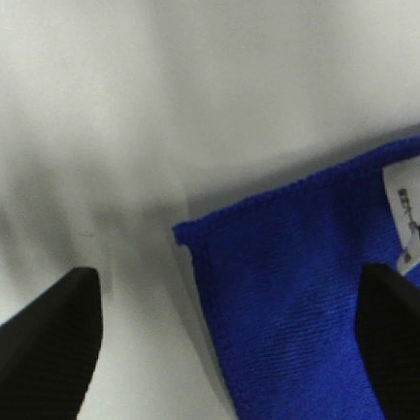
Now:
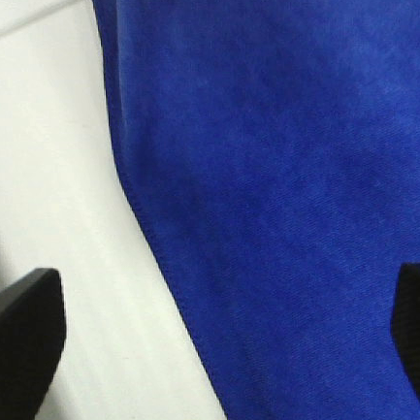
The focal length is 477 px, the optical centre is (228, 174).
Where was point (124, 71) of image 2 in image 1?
out of view
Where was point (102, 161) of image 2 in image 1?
out of view
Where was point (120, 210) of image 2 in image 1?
out of view
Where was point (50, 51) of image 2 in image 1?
out of view
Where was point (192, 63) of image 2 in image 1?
out of view
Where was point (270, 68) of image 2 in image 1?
out of view
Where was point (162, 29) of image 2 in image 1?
out of view
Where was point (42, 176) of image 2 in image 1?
out of view
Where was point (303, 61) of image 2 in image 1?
out of view
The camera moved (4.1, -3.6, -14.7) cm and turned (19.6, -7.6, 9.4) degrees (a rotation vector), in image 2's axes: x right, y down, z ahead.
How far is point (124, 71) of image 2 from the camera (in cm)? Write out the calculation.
In image 1: out of view, so can't triangulate
Depth by eye: about 27.4 cm
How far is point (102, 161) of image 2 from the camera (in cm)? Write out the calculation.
In image 1: out of view, so can't triangulate
Depth by eye: about 27.5 cm
